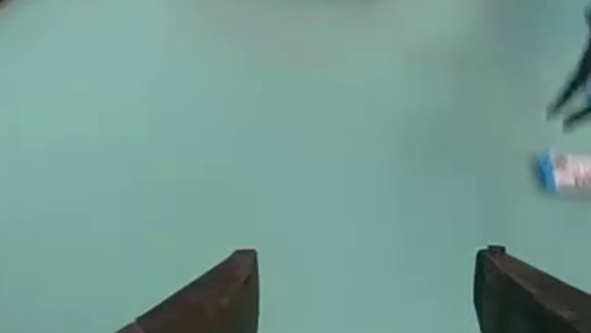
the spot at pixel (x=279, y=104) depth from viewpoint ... 16.7 in
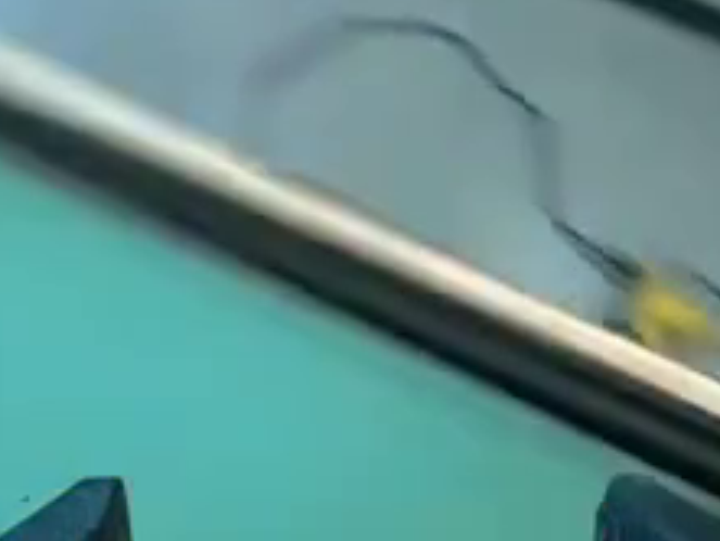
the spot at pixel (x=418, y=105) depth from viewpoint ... 58.2 in
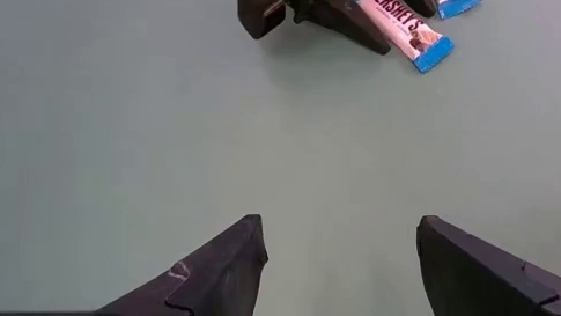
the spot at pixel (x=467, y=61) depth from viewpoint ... 11.2 in
